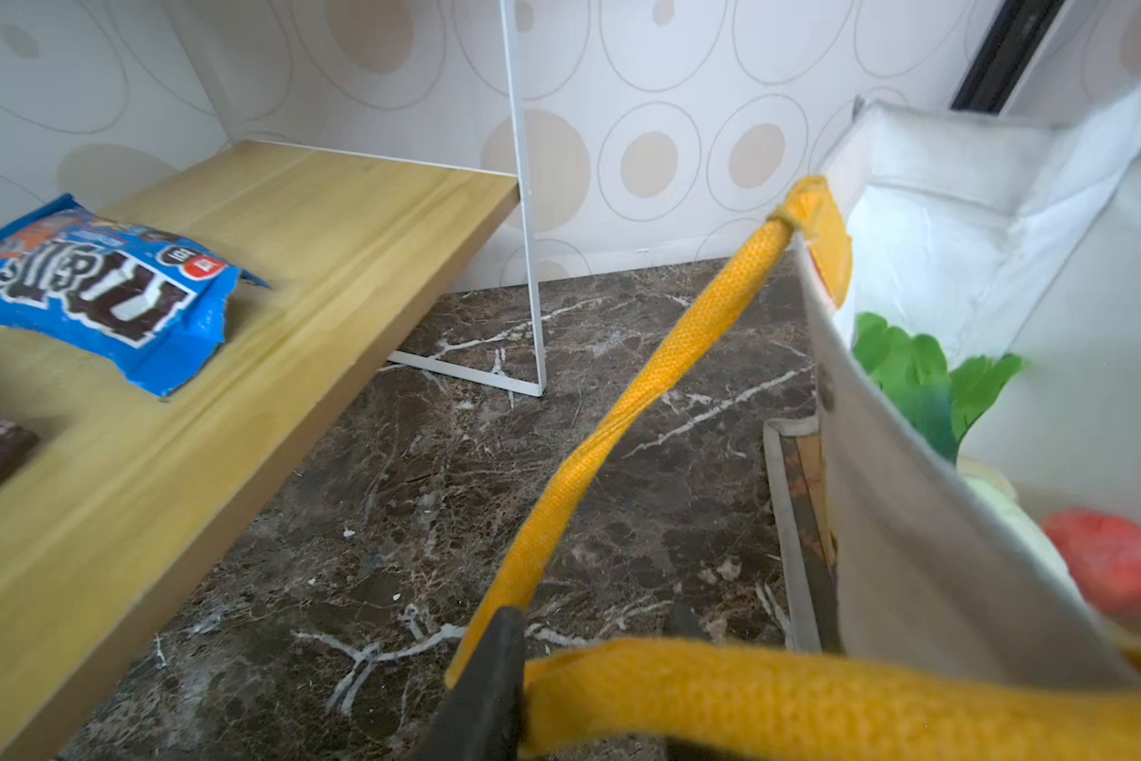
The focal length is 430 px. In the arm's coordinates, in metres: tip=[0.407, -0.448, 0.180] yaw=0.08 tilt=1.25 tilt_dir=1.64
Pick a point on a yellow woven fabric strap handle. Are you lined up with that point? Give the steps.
Yellow woven fabric strap handle: at (726, 712)
Where the gripper would land if it went straight down: (572, 756)
Offset right in the image ~ 0.016 m
Offset up in the image ~ -0.019 m, ignoring height (the point only appears above the landing spot because of the viewpoint)
Image right, in the arm's axes = (cos(yaw), sin(yaw)) = (cos(0.08), sin(0.08)) = (0.997, 0.080)
Image up, in the arm's axes = (-sin(yaw), cos(yaw)) = (-0.080, 0.997)
Move = offset right * image right + offset up * image up = 0.016 * (0.997, 0.080) + (-0.019) * (-0.080, 0.997) = (0.017, -0.018) m
New position = tip + move = (0.407, -0.448) + (0.017, -0.018) = (0.424, -0.466) m
Distance to move = sqrt(0.017**2 + (-0.018)**2) = 0.025 m
Lined up (within 0.02 m)? 0.025 >= 0.02, so no
